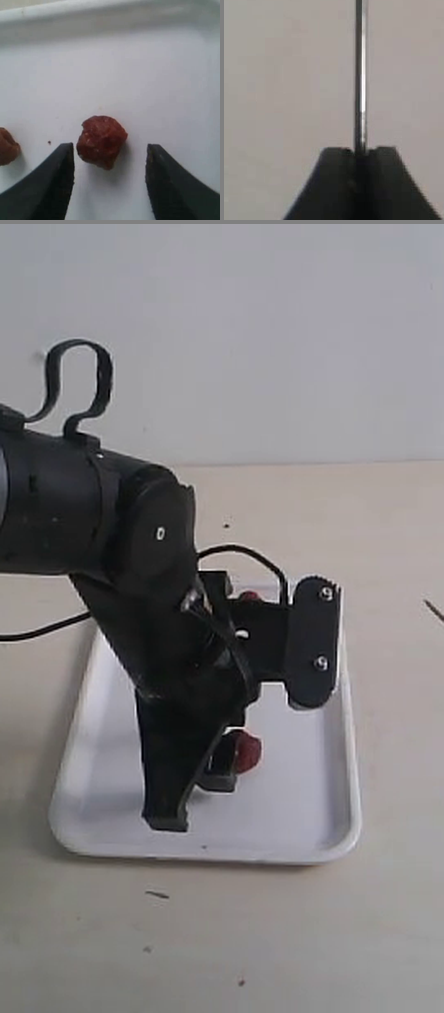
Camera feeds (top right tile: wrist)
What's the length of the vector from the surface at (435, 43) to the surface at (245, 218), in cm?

Just about 11.5 cm.

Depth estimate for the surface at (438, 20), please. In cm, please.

The camera is 23.5 cm from the surface at (438, 20).

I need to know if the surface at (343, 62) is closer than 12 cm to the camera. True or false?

false

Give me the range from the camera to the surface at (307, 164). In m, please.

Estimated at 0.255 m.

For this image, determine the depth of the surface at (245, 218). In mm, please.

That's 263 mm.

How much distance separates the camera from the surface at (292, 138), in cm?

Approximately 25.3 cm.

